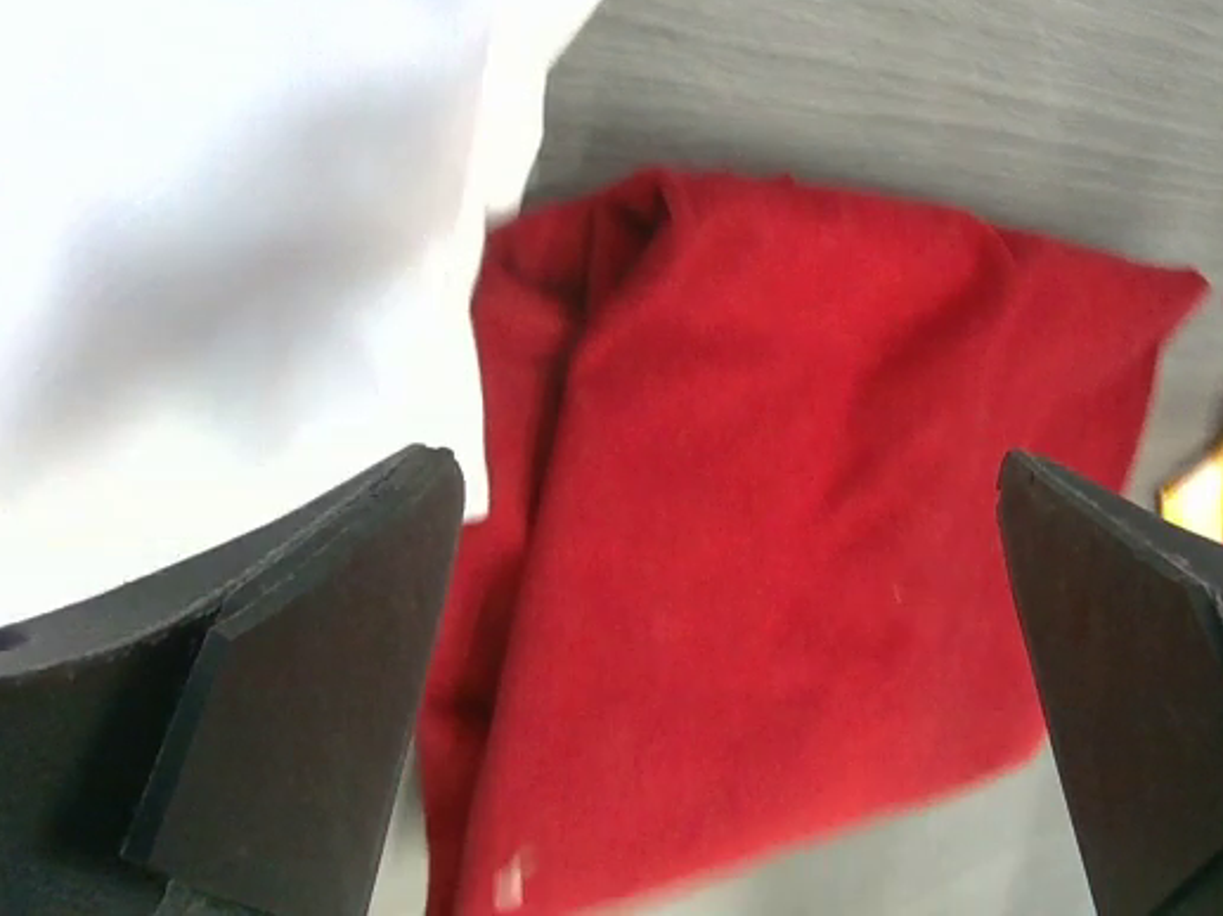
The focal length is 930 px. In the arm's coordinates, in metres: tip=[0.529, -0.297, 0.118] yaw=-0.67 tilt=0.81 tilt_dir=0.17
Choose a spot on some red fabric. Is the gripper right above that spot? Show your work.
Red fabric: pixel (734, 637)
Going straight down, the gripper lands at: (530, 347)
Offset right in the image ≈ 0.049 m
Offset up in the image ≈ -0.090 m
Image right, in the arm's axes = (cos(yaw), sin(yaw)) = (cos(-0.67), sin(-0.67)) = (0.784, -0.621)
Image up, in the arm's axes = (-sin(yaw), cos(yaw)) = (0.621, 0.784)
Move = offset right * image right + offset up * image up = 0.049 * (0.784, -0.621) + (-0.090) * (0.621, 0.784) = (-0.017, -0.101) m
Target = tip + move = (0.529, -0.297) + (-0.017, -0.101) = (0.512, -0.398) m
Distance to move = sqrt((-0.017)^2 + (-0.101)^2) = 0.102 m
Lined up (within 0.02 m)? 0.102 >= 0.02, so no
